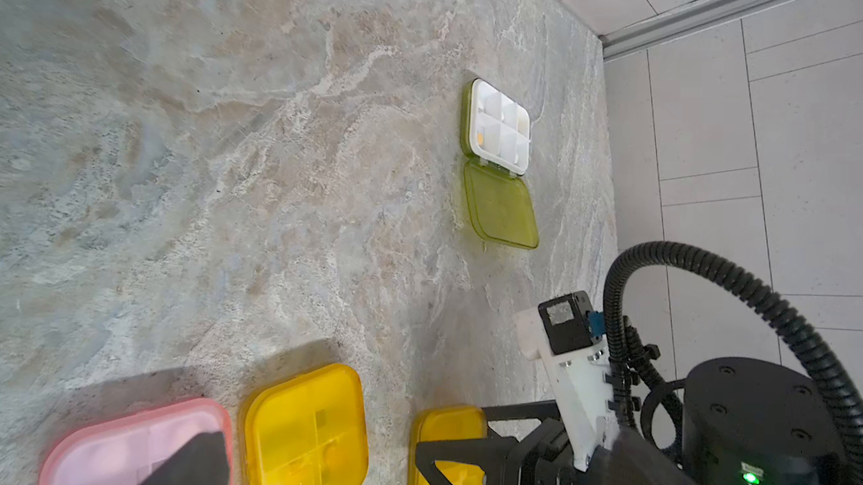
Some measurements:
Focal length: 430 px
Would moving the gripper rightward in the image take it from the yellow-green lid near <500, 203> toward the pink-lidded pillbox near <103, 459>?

no

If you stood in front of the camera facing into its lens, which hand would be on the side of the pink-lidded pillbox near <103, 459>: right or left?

right

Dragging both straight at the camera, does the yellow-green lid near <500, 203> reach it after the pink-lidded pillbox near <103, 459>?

yes

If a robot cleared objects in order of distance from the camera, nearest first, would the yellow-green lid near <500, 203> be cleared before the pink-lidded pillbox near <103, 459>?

no

